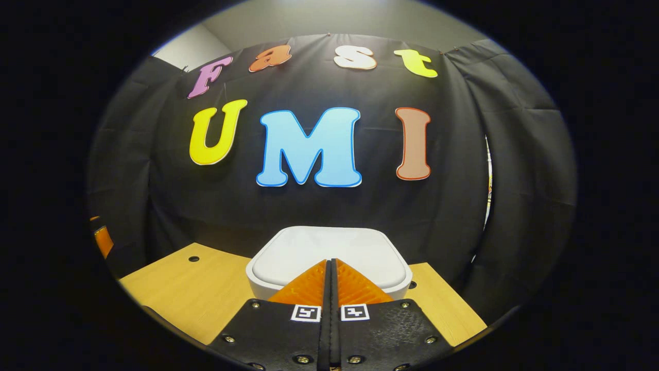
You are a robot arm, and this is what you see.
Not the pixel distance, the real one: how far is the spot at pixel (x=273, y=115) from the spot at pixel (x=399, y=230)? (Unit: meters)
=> 0.635
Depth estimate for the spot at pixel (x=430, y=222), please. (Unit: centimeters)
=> 55.0
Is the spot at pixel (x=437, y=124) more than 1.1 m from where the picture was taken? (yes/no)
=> no
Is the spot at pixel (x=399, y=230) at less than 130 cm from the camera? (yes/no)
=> yes
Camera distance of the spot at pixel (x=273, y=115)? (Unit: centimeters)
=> 47.1
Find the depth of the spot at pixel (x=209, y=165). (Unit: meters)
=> 0.496
